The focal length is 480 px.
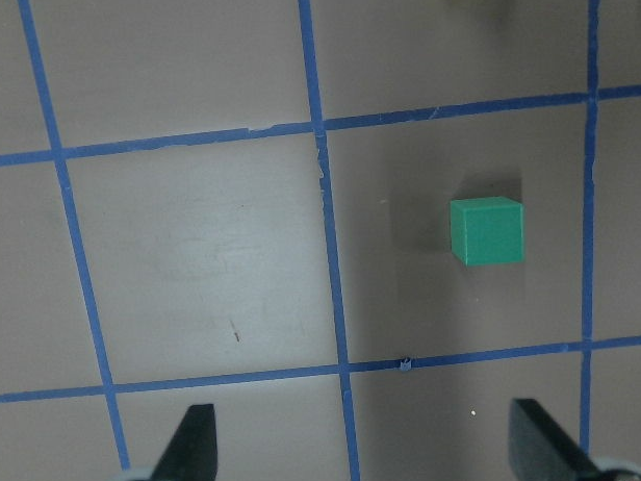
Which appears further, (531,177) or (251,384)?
(251,384)

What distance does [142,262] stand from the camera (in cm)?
46.4

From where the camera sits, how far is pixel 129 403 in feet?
1.636

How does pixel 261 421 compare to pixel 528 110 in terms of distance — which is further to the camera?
pixel 261 421

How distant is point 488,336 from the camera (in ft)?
1.561

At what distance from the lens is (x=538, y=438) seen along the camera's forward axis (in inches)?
4.88

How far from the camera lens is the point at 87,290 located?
47.1 centimetres

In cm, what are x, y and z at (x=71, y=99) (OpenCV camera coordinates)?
(-22.3, -12.6, 43.1)

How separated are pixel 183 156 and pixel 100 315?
0.181 meters

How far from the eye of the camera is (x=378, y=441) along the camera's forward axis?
1.654 feet

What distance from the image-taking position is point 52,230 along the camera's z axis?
0.458m

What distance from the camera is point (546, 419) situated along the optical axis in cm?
12.9

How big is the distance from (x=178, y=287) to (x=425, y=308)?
24.1 cm

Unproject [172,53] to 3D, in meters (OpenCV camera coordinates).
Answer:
(-0.129, -0.163, 0.421)

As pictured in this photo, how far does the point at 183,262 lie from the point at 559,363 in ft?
1.259

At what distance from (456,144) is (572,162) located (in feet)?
0.353

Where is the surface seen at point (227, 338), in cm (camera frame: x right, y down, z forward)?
(-9.3, 9.8, 48.1)

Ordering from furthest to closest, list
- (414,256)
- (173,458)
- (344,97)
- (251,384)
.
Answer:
(251,384) > (414,256) > (344,97) > (173,458)

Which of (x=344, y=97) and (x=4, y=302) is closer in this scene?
(x=344, y=97)

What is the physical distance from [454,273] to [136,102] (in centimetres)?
33.2

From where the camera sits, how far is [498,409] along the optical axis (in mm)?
494

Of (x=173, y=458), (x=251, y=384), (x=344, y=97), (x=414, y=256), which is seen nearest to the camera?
(x=173, y=458)

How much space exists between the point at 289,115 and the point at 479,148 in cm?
17.3
